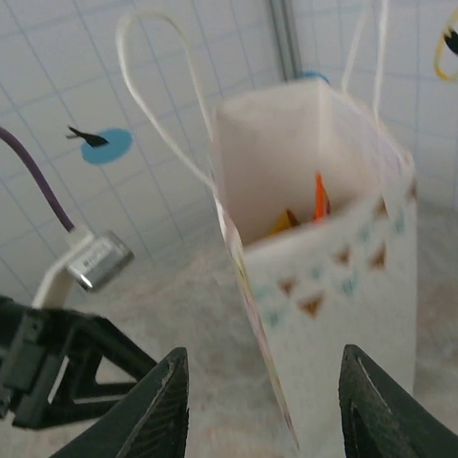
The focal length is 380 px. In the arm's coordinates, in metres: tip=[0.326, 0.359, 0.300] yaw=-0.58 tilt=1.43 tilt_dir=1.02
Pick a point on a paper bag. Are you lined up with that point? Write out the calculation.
Paper bag: pixel (349, 286)
Where the gripper would land if it went straight down: below the picture
Gap right in the picture ≈ 0.033 m
Gap up in the picture ≈ 0.098 m
Picture right, in the arm's axes = (cos(yaw), sin(yaw)) = (cos(-0.58), sin(-0.58)) = (0.836, -0.548)
Picture up, in the arm's axes = (-sin(yaw), cos(yaw)) = (0.548, 0.836)
Move = gap right · picture right + gap up · picture up = 0.033 · (0.836, -0.548) + 0.098 · (0.548, 0.836) = (0.081, 0.064) m
New position = tip + move = (0.326, 0.359) + (0.081, 0.064) = (0.407, 0.423) m
Distance to move = √(0.081² + 0.064²) = 0.103 m
Lined up (within 0.02 m)? 0.103 ≥ 0.02, so no
